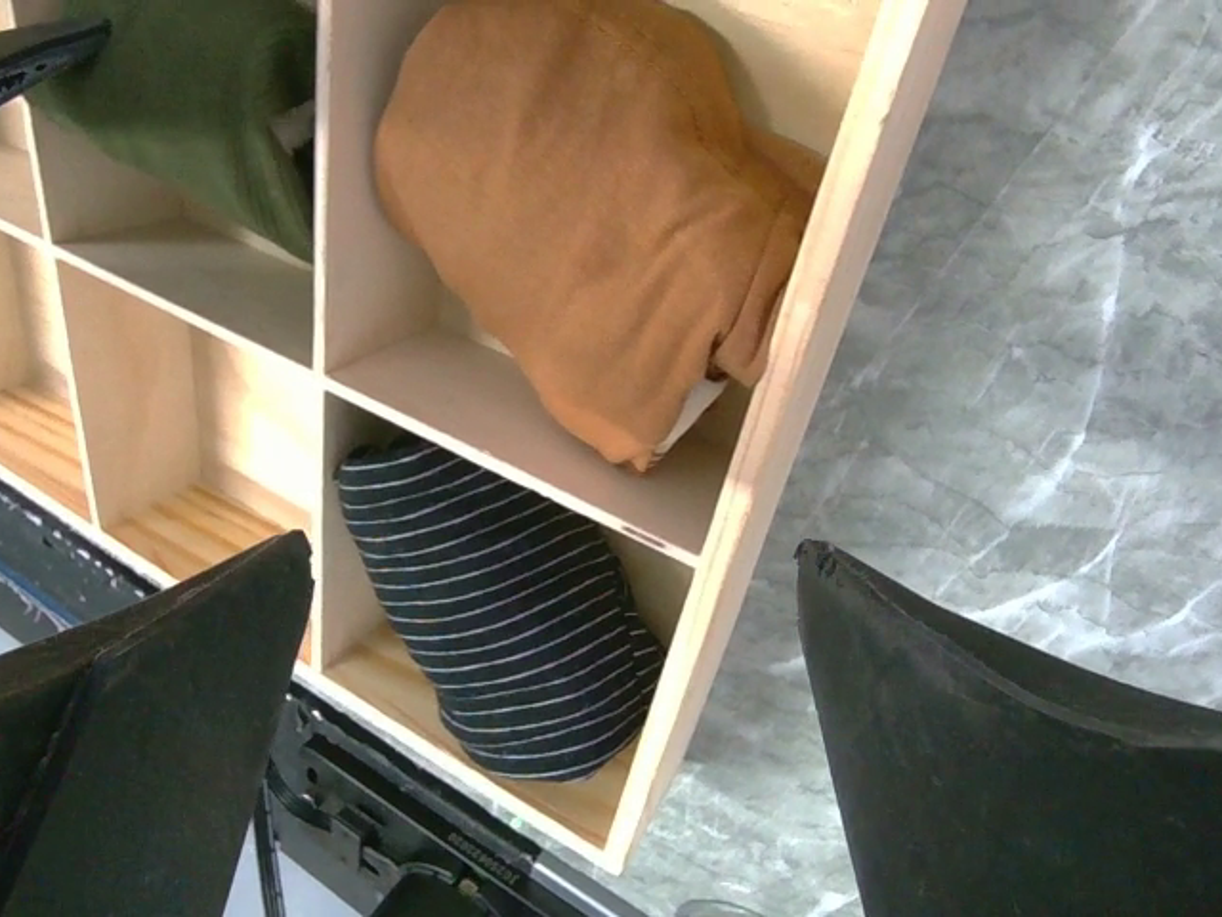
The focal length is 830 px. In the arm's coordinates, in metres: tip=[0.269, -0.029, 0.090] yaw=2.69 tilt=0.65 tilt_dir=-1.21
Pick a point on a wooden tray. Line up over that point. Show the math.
Wooden tray: at (161, 367)
Spot straight below the gripper: (652, 462)
Offset right in the image ≈ -0.204 m
Offset up in the image ≈ -0.018 m, ignoring height (the point only appears above the landing spot because of the viewpoint)
Image right, in the arm's axes = (cos(yaw), sin(yaw)) = (cos(2.69), sin(2.69)) = (-0.900, 0.436)
Image up, in the arm's axes = (-sin(yaw), cos(yaw)) = (-0.436, -0.900)
Move = offset right * image right + offset up * image up = -0.204 * (-0.900, 0.436) + (-0.018) * (-0.436, -0.900) = (0.191, -0.073) m
New position = tip + move = (0.269, -0.029) + (0.191, -0.073) = (0.460, -0.102) m
Distance to move = sqrt(0.191^2 + (-0.073)^2) = 0.204 m
Lined up already (within 0.02 m)? 0.204 >= 0.02, so no
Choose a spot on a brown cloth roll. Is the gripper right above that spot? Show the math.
Brown cloth roll: at (594, 199)
Spot straight below the gripper: (652, 462)
Offset right in the image ≈ -0.012 m
Offset up in the image ≈ 0.056 m
Image right, in the arm's axes = (cos(yaw), sin(yaw)) = (cos(2.69), sin(2.69)) = (-0.900, 0.436)
Image up, in the arm's axes = (-sin(yaw), cos(yaw)) = (-0.436, -0.900)
Move = offset right * image right + offset up * image up = -0.012 * (-0.900, 0.436) + 0.056 * (-0.436, -0.900) = (-0.014, -0.056) m
New position = tip + move = (0.269, -0.029) + (-0.014, -0.056) = (0.255, -0.085) m
Distance to move = sqrt((-0.014)^2 + (-0.056)^2) = 0.058 m
Lined up (within 0.02 m)? 0.058 >= 0.02, so no
